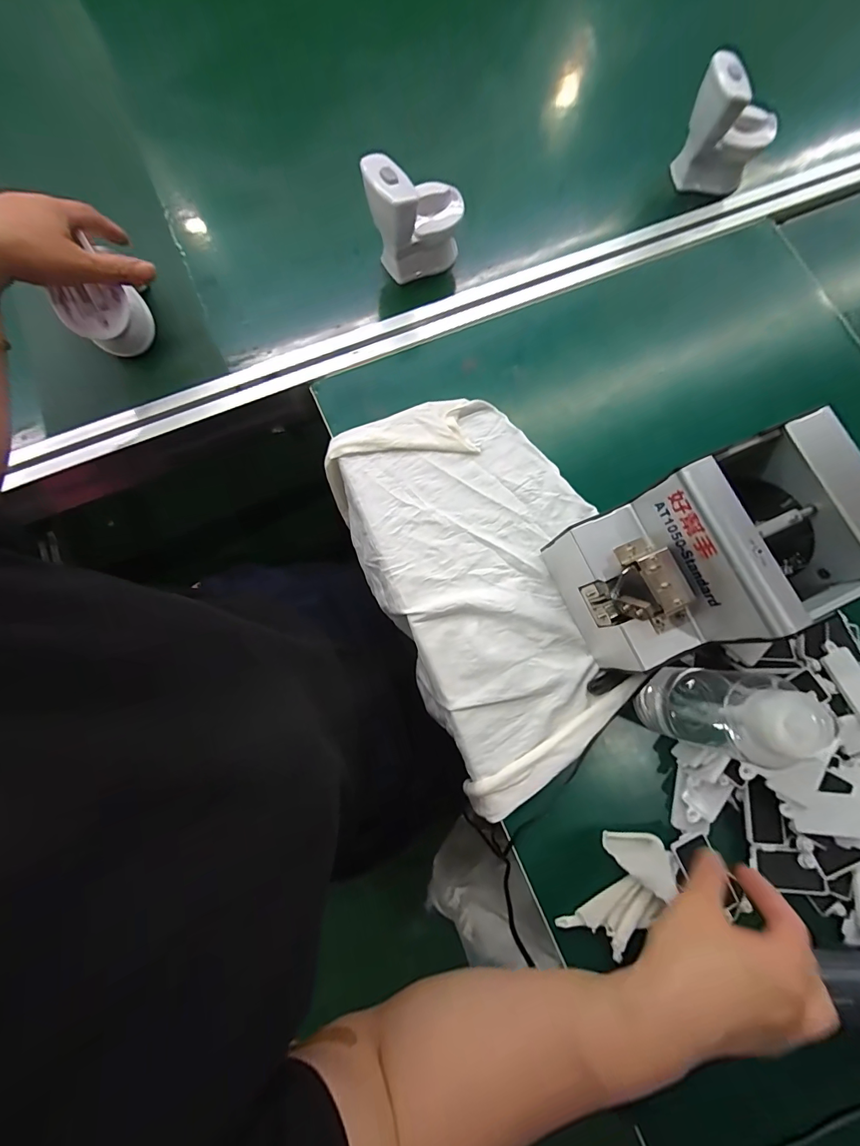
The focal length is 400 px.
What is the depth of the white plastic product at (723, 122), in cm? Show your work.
Opposite edges: (734, 52), (681, 192)
Actual size ≈ 17.4 cm
Size in the image = √((734 − 681)² + (192 − 52)²) = 150 px
Distance from the camera = focal length × actual size ÷ size in the image = 400 × 17.4 ÷ 150 = 46.4 cm
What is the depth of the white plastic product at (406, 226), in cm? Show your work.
Opposite edges: (396, 163), (397, 284)
Actual size ≈ 12.7 cm
Size in the image = √((397 − 396)² + (284 − 163)²) = 121 px
Distance from the camera = focal length × actual size ÷ size in the image = 400 × 12.7 ÷ 121 = 42.0 cm
